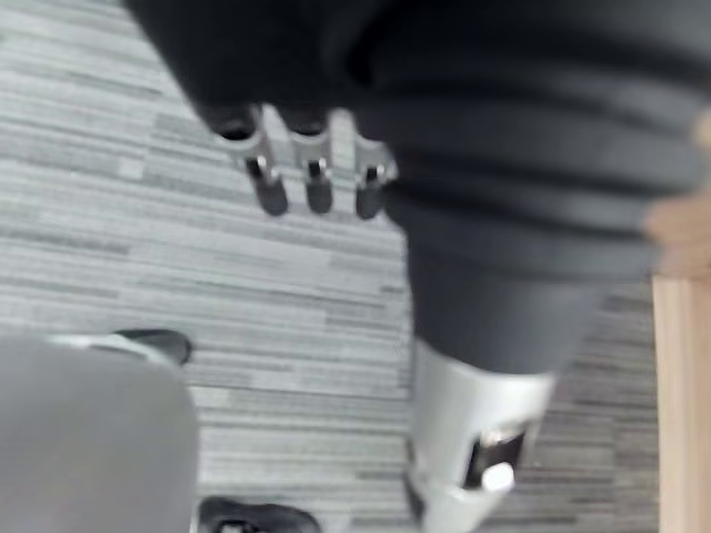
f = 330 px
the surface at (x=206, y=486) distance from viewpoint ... 19.6 inches
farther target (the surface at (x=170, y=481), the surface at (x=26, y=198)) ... the surface at (x=26, y=198)
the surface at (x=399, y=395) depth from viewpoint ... 22.9 inches
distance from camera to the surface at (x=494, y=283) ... 2.2 inches
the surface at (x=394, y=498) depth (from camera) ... 22.0 inches
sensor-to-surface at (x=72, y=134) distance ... 20.2 inches
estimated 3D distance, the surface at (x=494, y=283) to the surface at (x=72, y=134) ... 27.1 inches
